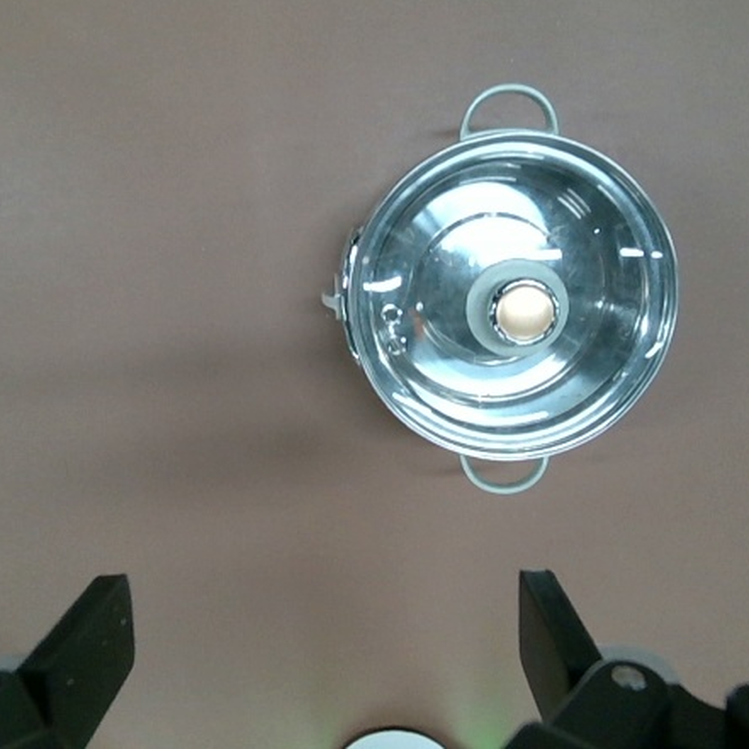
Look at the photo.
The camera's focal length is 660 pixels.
narrower than 10 cm, the pot located at (503, 299)?
A. No
B. Yes
A.
how far away is the pot located at (503, 299) from the camera in this shot
A. 43.0 cm
B. 19.9 cm
A.
